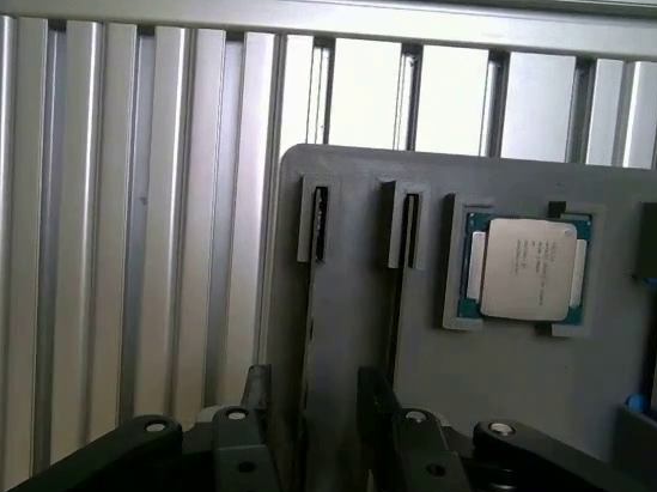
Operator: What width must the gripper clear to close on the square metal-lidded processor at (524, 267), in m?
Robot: The square metal-lidded processor at (524, 267): about 0.038m.
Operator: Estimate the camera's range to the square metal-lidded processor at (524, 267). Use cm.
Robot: Estimated at 19.5cm.
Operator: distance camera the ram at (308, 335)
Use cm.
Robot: Somewhere near 20.8cm.
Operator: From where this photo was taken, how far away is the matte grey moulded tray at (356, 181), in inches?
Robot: I'd say 8.2in.
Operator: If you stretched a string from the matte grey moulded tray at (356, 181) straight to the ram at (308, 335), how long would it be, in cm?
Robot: It's about 7.1cm.
